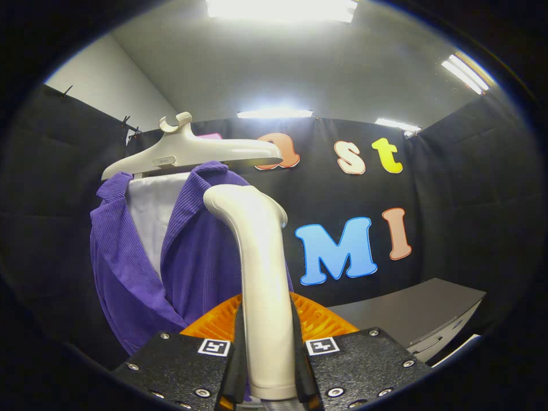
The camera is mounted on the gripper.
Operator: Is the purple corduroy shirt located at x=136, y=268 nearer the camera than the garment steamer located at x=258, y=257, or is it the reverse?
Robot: the garment steamer
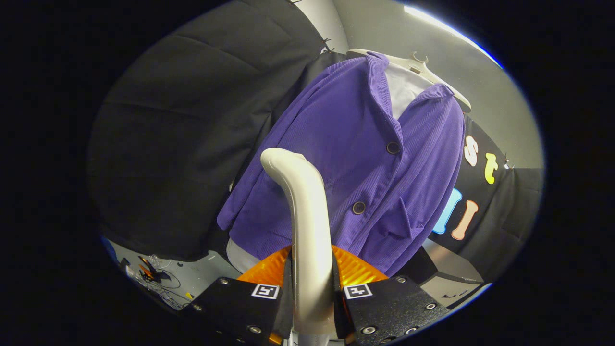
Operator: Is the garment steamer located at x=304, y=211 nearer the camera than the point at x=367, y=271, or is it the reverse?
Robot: the point at x=367, y=271
